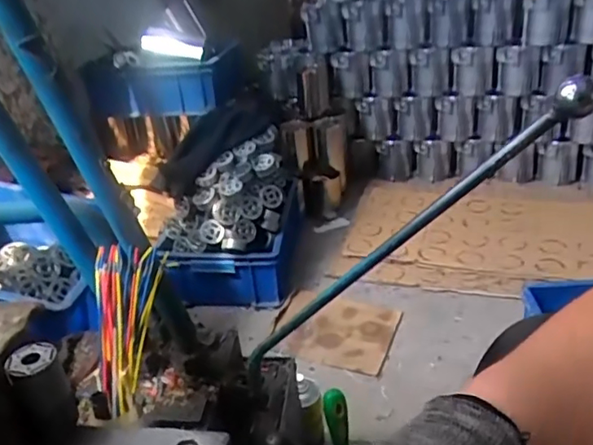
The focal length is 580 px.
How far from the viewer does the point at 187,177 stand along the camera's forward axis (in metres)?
1.273

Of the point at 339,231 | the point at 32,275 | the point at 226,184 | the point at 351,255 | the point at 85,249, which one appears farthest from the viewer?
the point at 339,231

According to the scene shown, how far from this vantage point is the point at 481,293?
4.292 ft

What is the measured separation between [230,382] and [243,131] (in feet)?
2.636

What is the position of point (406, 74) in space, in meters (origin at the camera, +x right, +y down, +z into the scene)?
(0.346, -0.463, 1.817)

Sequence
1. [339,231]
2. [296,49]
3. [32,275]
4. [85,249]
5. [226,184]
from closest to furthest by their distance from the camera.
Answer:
[85,249], [32,275], [226,184], [339,231], [296,49]

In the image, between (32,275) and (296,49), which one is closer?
(32,275)

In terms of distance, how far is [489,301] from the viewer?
1.287 meters

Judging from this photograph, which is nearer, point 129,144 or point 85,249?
point 85,249

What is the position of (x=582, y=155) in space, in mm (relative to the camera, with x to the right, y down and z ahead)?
(847, -199, 1721)

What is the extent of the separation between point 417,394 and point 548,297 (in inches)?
11.75

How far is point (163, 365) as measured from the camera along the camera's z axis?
0.664 m

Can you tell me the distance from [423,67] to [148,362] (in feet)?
4.617

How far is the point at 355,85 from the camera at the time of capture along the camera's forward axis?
1.840 meters

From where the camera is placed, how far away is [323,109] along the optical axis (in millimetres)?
1821

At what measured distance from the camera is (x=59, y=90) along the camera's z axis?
0.477m

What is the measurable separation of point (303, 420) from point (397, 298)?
54.4cm

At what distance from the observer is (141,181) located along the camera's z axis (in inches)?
61.51

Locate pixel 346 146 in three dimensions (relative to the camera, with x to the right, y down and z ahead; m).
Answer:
(0.160, -0.243, 1.851)

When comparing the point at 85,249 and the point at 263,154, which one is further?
the point at 263,154

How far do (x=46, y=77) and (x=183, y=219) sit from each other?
0.864 m

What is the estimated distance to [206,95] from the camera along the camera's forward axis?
162.1cm

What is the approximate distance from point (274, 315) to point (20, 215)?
2.444ft
